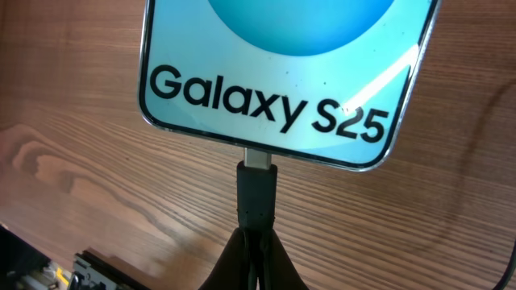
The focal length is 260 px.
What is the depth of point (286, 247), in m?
0.30
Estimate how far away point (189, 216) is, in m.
0.36
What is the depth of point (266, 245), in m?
0.08
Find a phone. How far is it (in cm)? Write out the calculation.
Position in the image: (278, 76)
Edges: (139, 85), (413, 85)
Size in pixels = 413 − 139 = 274 px
Real size ≈ 6.9 cm
Depth = focal length × real size / size in pixels = 260 × 6.9 / 274 = 6.5 cm
